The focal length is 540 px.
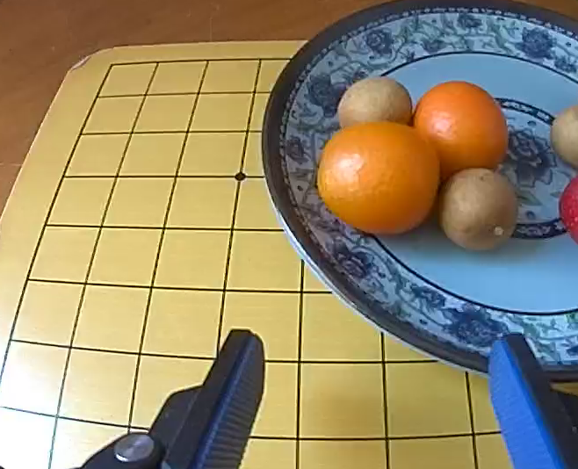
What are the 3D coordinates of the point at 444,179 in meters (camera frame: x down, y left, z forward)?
(-0.017, -0.047, 0.157)

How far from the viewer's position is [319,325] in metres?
0.15

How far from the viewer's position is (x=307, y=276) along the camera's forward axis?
16.2 cm

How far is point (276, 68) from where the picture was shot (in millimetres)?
219

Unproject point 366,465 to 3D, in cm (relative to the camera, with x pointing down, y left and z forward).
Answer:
(6.0, -1.8, 12.9)

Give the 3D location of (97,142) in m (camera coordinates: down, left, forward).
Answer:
(-0.035, 0.076, 0.201)

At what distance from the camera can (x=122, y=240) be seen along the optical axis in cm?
17.4

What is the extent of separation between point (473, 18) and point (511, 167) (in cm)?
8.2

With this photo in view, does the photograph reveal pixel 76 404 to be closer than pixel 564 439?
No

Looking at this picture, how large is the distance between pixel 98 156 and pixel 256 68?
76mm

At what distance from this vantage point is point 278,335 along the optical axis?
0.15 metres

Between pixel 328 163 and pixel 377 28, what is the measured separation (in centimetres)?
9.2

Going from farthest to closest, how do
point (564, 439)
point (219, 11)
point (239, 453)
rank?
point (219, 11)
point (239, 453)
point (564, 439)

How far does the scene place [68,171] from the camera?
0.19 meters

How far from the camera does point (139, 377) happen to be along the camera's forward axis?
14.7 cm

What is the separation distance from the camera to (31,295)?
164 millimetres

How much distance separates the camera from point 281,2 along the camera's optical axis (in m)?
0.26

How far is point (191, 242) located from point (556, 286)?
0.379ft

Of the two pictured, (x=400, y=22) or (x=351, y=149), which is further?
(x=400, y=22)

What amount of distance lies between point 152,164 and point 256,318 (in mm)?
73

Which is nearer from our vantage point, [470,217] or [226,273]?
[470,217]

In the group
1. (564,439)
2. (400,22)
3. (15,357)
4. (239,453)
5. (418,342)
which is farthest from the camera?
(400,22)
